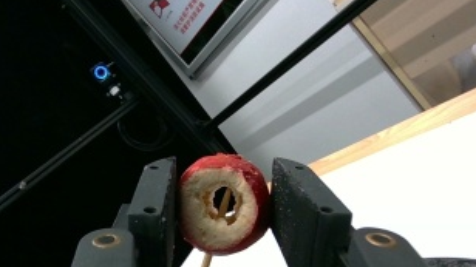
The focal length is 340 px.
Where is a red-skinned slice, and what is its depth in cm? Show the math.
Position in the image: (220, 235)
Opposite edges: (224, 155), (224, 253)
Size in pixels = 253 − 155 = 98 px
Real size ≈ 2.8 cm
Distance from the camera = focal length × real size / size in pixels = 340 × 2.8 / 98 = 9.7 cm
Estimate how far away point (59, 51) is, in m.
1.427
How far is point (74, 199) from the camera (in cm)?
128.6
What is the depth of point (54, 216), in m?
1.221
